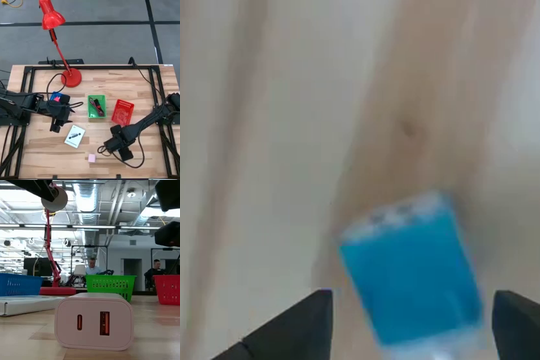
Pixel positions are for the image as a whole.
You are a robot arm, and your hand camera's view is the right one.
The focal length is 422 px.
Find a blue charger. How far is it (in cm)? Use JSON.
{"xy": [412, 271], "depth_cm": 11.2}
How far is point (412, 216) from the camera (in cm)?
11.3
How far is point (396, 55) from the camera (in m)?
0.126
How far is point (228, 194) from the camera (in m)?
0.145
